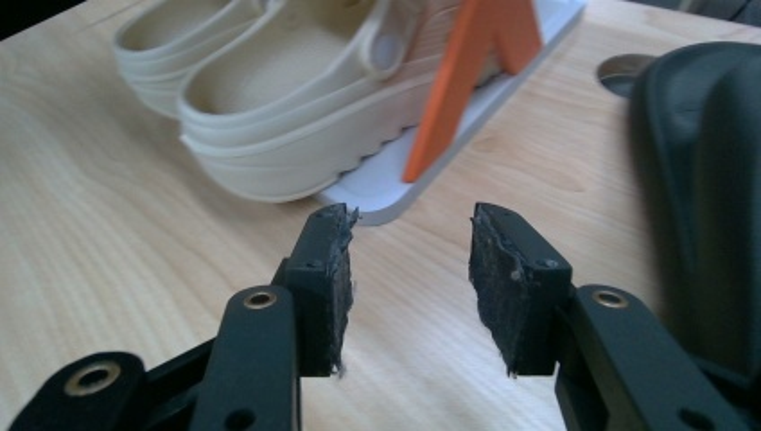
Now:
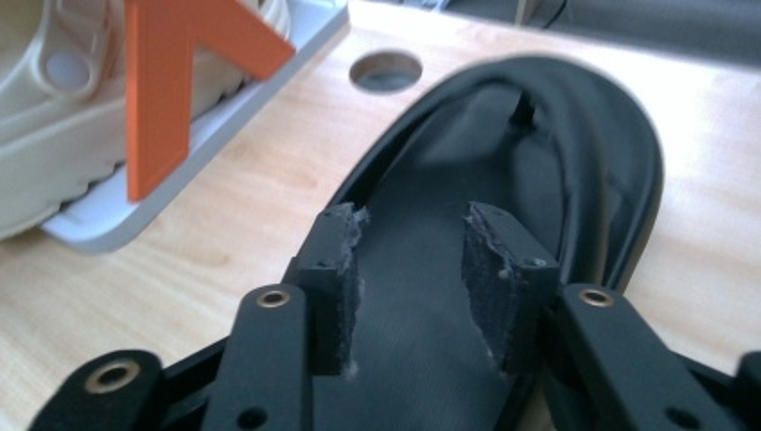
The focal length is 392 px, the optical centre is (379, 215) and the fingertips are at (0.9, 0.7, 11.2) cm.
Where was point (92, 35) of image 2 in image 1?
[410, 19]
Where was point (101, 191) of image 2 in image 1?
[370, 167]
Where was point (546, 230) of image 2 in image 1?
out of view
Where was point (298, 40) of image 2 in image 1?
[546, 34]
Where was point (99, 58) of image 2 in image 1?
[408, 41]
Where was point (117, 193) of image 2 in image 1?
[386, 170]
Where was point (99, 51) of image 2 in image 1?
[411, 34]
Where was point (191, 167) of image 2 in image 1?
[449, 155]
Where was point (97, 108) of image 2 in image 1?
[390, 88]
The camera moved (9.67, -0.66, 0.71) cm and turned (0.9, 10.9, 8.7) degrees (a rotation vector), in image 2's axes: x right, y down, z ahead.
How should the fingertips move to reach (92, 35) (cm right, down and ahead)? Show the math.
Match in image 1: (410, 19)
Lens distortion: small
Without the rotation = (410, 19) rotated by (-0.9, -10.9, -8.7) degrees = (306, 28)
Shift in x = 306 - 92 = 214 px
Pixels from centre = 306 - 379 = -73 px
Depth = (focal length * move right - pixels from centre * move ahead) / shift = (392 * 9.67 - (-73) * 0.71) / 214 = (3790.64 - (-51.83)) / 214 = 3842.47 / 214 = 18.0 cm
Right of the camera ~ -13.4 cm
Down from the camera ~ -8.3 cm
Offset = (right, down, depth) - fingertips = (-13.4, -8.3, 18.0) - (0.9, 0.7, 11.2) = (-14.3, -9.0, 6.8) cm
Between the fingers? no
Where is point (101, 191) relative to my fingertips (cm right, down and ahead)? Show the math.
Match in image 1: (370, 167)
Lens distortion: small
Without the rotation = (370, 167) rotated by (-0.9, -10.9, -8.7) degrees = (288, 180)
Shift in x = 288 - 101 = 187 px
Pixels from centre = 288 - 379 = -91 px
Depth = (focal length * move right - pixels from centre * move ahead) / shift = (392 * 9.67 - (-91) * 0.71) / 187 = (3790.64 - (-64.61)) / 187 = 3855.25 / 187 = 20.6 cm
Right of the camera ~ -14.8 cm
Down from the camera ~ -1.3 cm
Offset = (right, down, depth) - fingertips = (-14.8, -1.3, 20.6) - (0.9, 0.7, 11.2) = (-15.7, -2.0, 9.4) cm
Between the fingers? no
